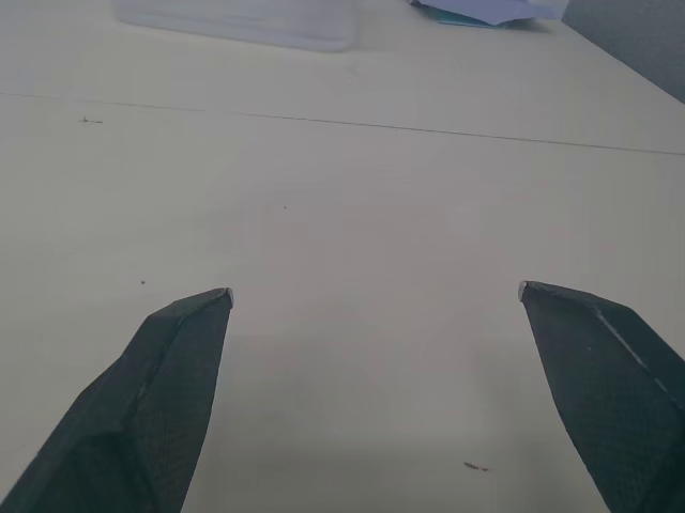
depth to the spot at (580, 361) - 7.9 cm
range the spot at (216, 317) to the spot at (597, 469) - 7.9 cm
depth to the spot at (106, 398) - 6.0 cm
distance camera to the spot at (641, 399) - 6.3 cm
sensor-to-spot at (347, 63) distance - 33.4 cm
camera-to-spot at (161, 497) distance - 6.5 cm
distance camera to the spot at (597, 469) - 7.4 cm
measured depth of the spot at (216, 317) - 9.1 cm
